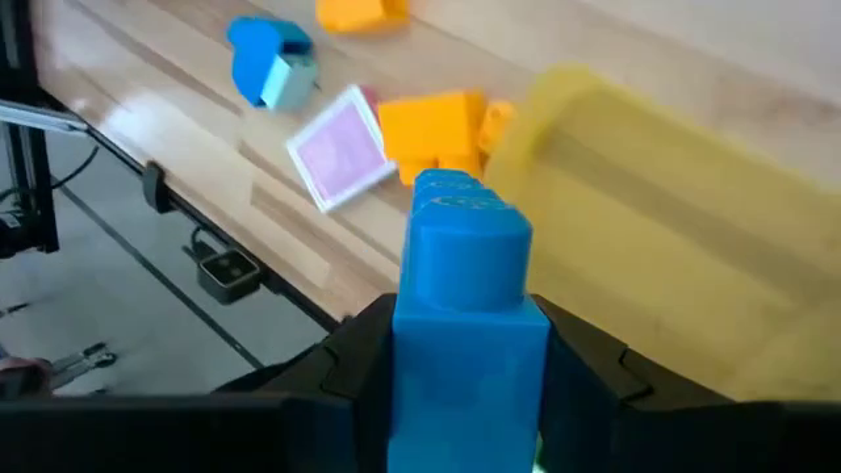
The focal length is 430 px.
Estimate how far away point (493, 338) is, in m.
0.08
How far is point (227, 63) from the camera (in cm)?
38.3
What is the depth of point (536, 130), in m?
0.27
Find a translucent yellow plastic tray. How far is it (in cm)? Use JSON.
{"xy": [687, 248], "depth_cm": 24.5}
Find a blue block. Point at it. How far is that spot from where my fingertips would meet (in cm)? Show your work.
Where the fingertips would meet: at (462, 310), depth ≈ 10.9 cm
Blue block: at (468, 322), depth ≈ 8.3 cm
Ahead = object depth − fingertip depth = 8.3 − 10.9 = -2.6 cm
Right of the fingertips ≈ -0.1 cm
Down from the fingertips ≈ -0.2 cm
Total distance = √(ahead² + right² + down²) = √((-2.6)² + (-0.1)² + (-0.2)²) = 2.6 cm
